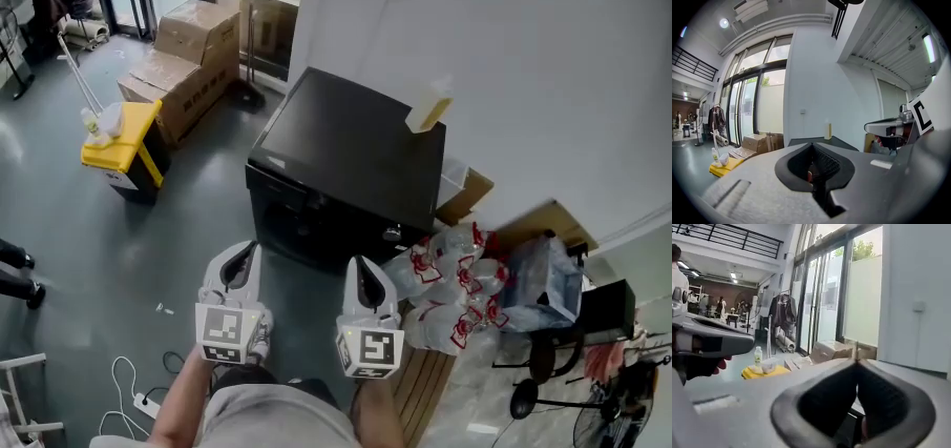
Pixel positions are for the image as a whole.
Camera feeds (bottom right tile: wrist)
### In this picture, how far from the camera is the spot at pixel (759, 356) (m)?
Roughly 1.297 m from the viewpoint.

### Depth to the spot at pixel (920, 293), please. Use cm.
The camera is 78.1 cm from the spot at pixel (920, 293).

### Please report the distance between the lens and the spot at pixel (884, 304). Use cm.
The spot at pixel (884, 304) sits about 107.4 cm away.

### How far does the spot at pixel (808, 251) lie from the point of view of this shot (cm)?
306.9 cm, roughly.

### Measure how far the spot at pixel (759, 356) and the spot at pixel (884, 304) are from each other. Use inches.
About 48.0 in.

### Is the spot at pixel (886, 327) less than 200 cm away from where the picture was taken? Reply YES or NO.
YES

